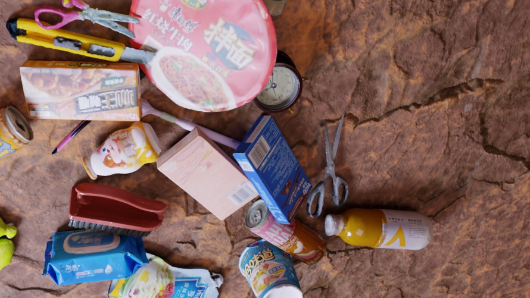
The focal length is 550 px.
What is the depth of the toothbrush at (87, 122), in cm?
77.0
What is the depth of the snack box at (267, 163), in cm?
83.9
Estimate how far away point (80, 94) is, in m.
0.71
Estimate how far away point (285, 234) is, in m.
0.89
